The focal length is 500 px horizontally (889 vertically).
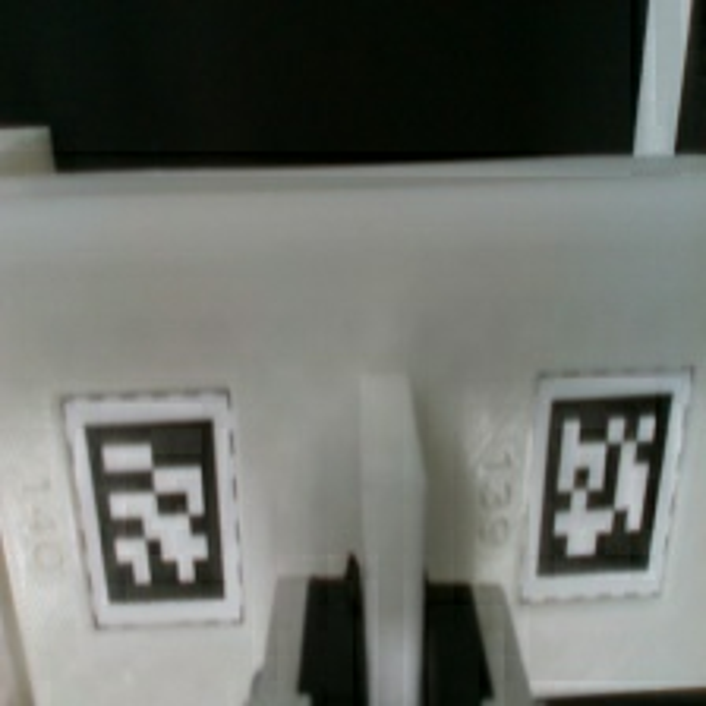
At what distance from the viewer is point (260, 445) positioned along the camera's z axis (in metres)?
0.106

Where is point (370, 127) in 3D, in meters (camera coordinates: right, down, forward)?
(0.003, -0.032, 0.129)

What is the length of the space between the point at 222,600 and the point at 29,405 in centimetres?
4.6

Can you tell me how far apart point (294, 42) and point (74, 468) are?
7.5cm

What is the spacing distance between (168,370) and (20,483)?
3.6 centimetres

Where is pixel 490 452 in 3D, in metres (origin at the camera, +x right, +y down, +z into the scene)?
(0.029, 0.013, 0.109)

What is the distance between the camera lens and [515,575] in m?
0.116

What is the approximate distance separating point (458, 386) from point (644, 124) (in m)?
0.070

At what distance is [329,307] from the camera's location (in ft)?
0.328

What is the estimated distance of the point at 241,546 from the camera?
0.112m

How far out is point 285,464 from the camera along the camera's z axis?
10.7cm

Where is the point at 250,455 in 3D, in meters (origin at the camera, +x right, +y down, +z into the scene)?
(-0.023, 0.013, 0.107)

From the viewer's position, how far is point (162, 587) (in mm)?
113

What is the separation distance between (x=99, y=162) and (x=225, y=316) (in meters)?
0.055

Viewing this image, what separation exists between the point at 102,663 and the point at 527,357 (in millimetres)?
104

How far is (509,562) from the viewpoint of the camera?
11.5 centimetres

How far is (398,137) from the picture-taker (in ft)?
0.425

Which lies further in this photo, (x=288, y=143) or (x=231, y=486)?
(x=288, y=143)

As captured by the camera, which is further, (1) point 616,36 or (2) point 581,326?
(1) point 616,36

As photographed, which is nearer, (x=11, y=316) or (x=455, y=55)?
(x=11, y=316)

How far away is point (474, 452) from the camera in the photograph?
108 mm
